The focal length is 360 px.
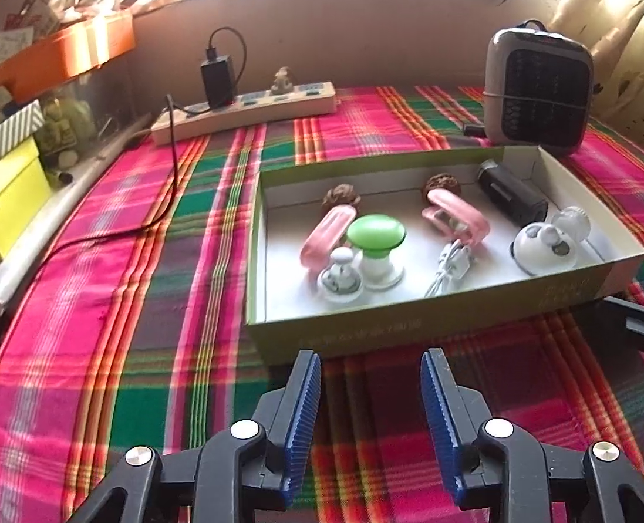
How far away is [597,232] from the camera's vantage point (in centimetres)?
20.6

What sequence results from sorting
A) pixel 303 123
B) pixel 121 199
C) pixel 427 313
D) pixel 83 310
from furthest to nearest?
pixel 303 123 → pixel 121 199 → pixel 83 310 → pixel 427 313

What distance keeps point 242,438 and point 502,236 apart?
0.223 metres

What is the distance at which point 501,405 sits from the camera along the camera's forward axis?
0.148 m

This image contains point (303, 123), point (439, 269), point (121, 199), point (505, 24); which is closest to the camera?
point (439, 269)

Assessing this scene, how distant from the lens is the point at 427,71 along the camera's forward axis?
22.15 inches

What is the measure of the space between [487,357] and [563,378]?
0.045 meters

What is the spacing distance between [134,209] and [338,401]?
0.273 meters

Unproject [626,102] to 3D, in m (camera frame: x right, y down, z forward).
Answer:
(0.547, -0.303, 0.440)

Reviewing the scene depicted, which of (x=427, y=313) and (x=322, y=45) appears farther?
(x=322, y=45)

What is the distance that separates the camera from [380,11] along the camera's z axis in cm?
50.1

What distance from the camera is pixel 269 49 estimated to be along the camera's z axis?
1.795 feet

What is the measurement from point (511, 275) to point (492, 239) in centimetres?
3.5

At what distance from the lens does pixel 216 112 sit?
0.435 meters

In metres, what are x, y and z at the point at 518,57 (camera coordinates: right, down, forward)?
(0.178, -0.196, 0.265)

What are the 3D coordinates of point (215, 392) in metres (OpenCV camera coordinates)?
(-0.057, 0.067, 0.173)

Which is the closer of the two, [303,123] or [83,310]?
[83,310]

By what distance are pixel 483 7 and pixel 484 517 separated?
27.31 inches

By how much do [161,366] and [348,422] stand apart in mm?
110

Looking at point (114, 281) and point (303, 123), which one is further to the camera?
point (303, 123)

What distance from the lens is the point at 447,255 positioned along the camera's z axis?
0.201 m

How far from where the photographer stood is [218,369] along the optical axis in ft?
0.602

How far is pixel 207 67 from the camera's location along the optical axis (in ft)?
1.333
